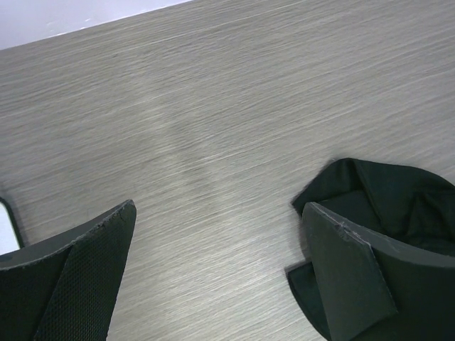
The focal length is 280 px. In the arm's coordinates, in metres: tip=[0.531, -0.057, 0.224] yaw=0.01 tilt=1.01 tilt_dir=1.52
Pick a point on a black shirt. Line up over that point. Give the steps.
Black shirt: at (384, 192)
Where the gripper would land: (207, 207)
Error right in the picture ≈ 0.229 m
Error up in the picture ≈ 0.018 m
Picture right, in the arm's axes = (cos(yaw), sin(yaw)) = (cos(0.01), sin(0.01)) = (1.000, 0.010)
Picture up, in the arm's axes = (-sin(yaw), cos(yaw)) = (-0.010, 1.000)
Move = error right × picture right + error up × picture up = 0.229 × (1.000, 0.010) + 0.018 × (-0.010, 1.000) = (0.229, 0.020) m
New position = tip + move = (0.531, -0.057) + (0.229, 0.020) = (0.760, -0.037) m
Distance to move = √(0.229² + 0.020²) = 0.230 m
Lined up before the move (within 0.02 m)? 0.230 ≥ 0.02, so no
